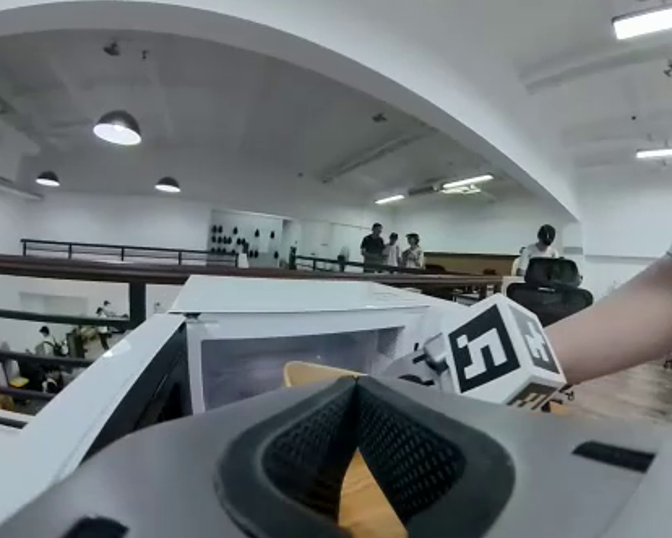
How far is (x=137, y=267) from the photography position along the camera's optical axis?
2.662 ft

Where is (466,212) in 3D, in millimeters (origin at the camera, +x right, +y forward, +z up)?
(2713, 4601, 1178)

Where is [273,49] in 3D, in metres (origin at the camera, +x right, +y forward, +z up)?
(-0.347, 0.991, 1.124)

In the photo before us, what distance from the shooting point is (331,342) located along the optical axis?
0.531m

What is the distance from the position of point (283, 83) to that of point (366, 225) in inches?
131.27

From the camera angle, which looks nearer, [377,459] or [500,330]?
[377,459]

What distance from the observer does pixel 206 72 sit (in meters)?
2.207

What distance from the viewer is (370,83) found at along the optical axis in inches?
48.05

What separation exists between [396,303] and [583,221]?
5.214 m

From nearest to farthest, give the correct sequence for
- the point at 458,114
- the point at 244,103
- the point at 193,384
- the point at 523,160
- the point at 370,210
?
the point at 193,384 → the point at 458,114 → the point at 523,160 → the point at 244,103 → the point at 370,210

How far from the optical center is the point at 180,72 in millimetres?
2134

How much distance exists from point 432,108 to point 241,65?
222.5 cm

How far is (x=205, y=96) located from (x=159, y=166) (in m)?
1.966

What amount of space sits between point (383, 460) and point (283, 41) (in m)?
1.502

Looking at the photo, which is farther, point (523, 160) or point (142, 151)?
point (142, 151)

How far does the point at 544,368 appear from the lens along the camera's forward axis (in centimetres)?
12.3

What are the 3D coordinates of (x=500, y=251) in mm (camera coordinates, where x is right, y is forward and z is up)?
(3181, 4139, 324)

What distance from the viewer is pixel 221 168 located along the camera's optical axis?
430.3 cm

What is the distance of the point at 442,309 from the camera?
1.234 feet

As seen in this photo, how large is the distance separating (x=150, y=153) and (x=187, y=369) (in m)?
5.247

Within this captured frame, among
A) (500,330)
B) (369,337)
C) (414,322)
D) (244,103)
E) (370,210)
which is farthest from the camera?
(370,210)

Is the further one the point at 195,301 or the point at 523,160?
the point at 523,160

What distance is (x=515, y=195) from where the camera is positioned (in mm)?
3944
